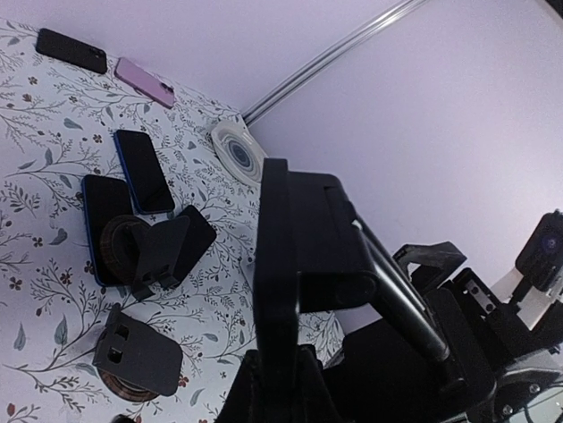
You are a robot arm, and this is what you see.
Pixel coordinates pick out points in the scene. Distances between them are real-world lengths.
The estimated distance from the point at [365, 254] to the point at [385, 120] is 28.7 inches.
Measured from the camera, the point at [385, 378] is 4.8 inches away.
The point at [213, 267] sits 18.2 inches from the camera.
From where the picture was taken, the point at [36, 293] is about 8.8 inches away.
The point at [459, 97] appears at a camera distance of 24.5 inches.
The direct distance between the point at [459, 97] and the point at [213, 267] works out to 26.6 inches.
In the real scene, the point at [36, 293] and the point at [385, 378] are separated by 12.0 inches, point to point.
